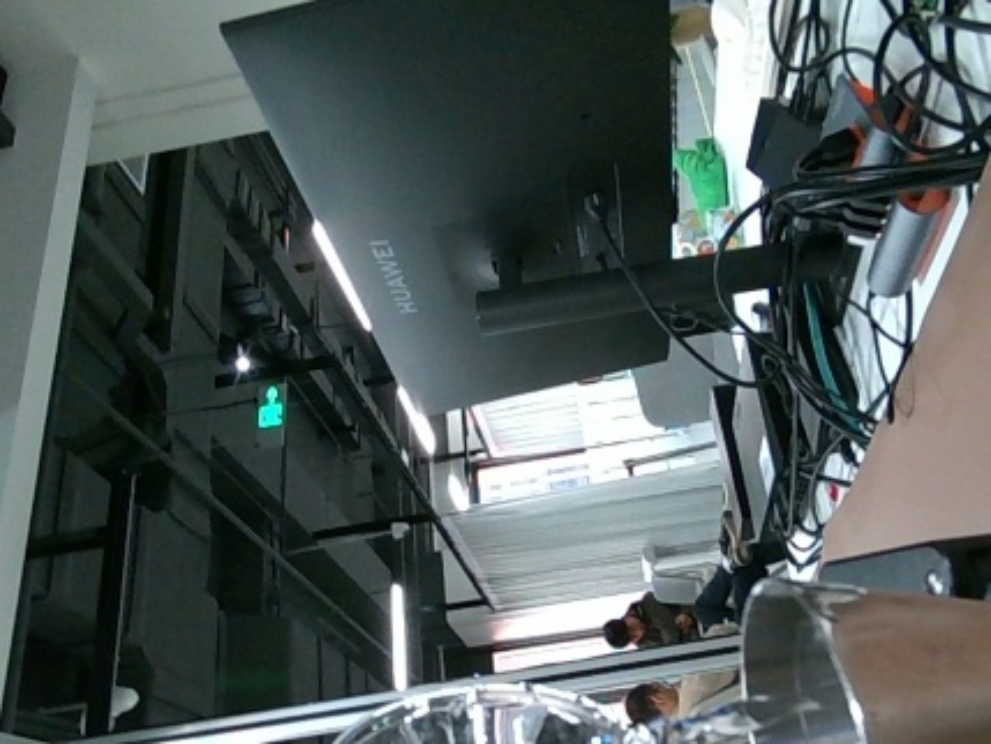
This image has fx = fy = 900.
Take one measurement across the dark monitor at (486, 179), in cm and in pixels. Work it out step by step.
Physical size ≈ 31.0 cm
Opposite edges: (318, 219), (671, 135)
Apparent size = √((671 − 318)² + (219 − 135)²) = 363 px
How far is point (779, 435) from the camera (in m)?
1.005
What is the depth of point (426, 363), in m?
0.972
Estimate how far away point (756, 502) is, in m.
1.188
